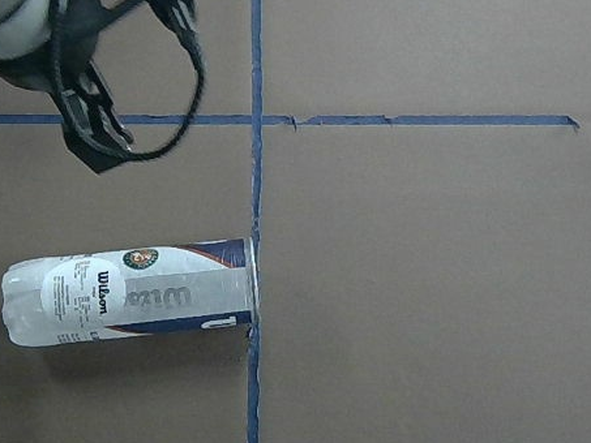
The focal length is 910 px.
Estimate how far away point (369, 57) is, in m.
0.925
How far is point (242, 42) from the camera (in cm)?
93.1
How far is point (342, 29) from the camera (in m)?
0.935
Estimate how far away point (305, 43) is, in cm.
93.2
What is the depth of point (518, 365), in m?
0.816
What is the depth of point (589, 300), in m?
0.833
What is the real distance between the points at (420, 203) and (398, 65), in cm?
15.5
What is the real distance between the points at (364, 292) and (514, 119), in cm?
23.6
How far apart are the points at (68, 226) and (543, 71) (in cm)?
49.5
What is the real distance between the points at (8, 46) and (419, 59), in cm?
53.2
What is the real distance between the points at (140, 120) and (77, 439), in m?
0.311
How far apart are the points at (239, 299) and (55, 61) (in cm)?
30.2
